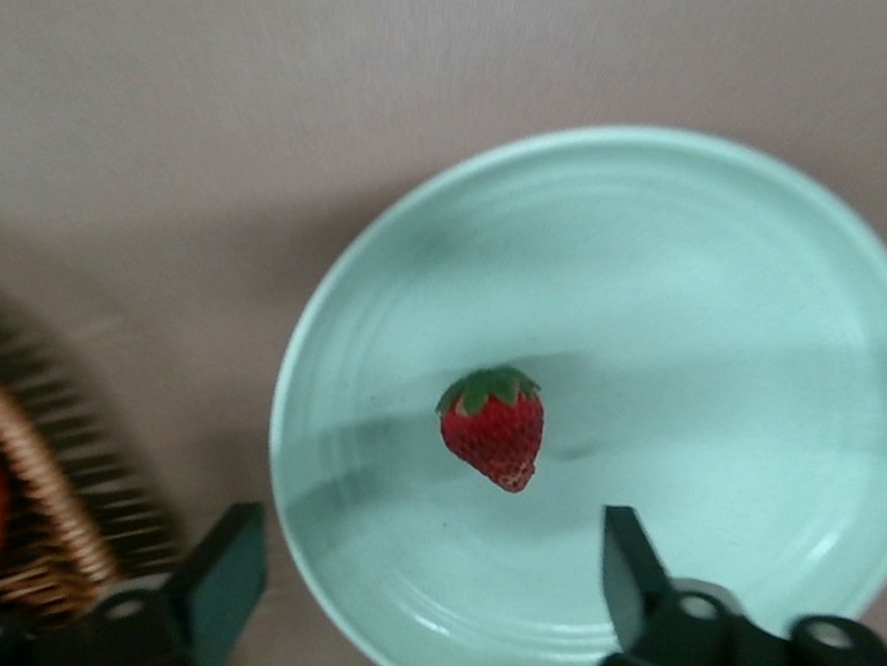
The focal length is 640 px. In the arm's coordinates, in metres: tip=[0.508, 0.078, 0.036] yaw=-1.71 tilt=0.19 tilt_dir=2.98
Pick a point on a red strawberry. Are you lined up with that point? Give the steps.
Red strawberry: at (489, 412)
Spot straight below the gripper: (442, 439)
Gap right in the picture ≈ 0.015 m
Gap up in the picture ≈ 0.018 m
Picture right, in the arm's axes = (cos(yaw), sin(yaw)) = (cos(-1.71), sin(-1.71)) = (-0.139, -0.990)
Picture up, in the arm's axes = (-sin(yaw), cos(yaw)) = (0.990, -0.139)
Move = gap right × picture right + gap up × picture up = 0.015 × (-0.139, -0.990) + 0.018 × (0.990, -0.139) = (0.016, -0.017) m
Goal = tip + move = (0.508, 0.078) + (0.016, -0.017) = (0.524, 0.061) m
Distance to move = √(0.016² + (-0.017)²) = 0.023 m
Lined up (within 0.02 m)? 0.023 ≥ 0.02, so no
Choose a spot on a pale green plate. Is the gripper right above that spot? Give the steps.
Pale green plate: at (722, 338)
Spot straight below the gripper: (442, 439)
Gap right in the picture ≈ 0.088 m
Gap up in the picture ≈ 0.032 m
Picture right, in the arm's axes = (cos(yaw), sin(yaw)) = (cos(-1.71), sin(-1.71)) = (-0.139, -0.990)
Picture up, in the arm's axes = (-sin(yaw), cos(yaw)) = (0.990, -0.139)
Move = gap right × picture right + gap up × picture up = 0.088 × (-0.139, -0.990) + 0.032 × (0.990, -0.139) = (0.019, -0.092) m
Goal = tip + move = (0.508, 0.078) + (0.019, -0.092) = (0.527, -0.014) m
Distance to move = √(0.019² + (-0.092)²) = 0.094 m
Lined up (within 0.02 m)? 0.094 ≥ 0.02, so no
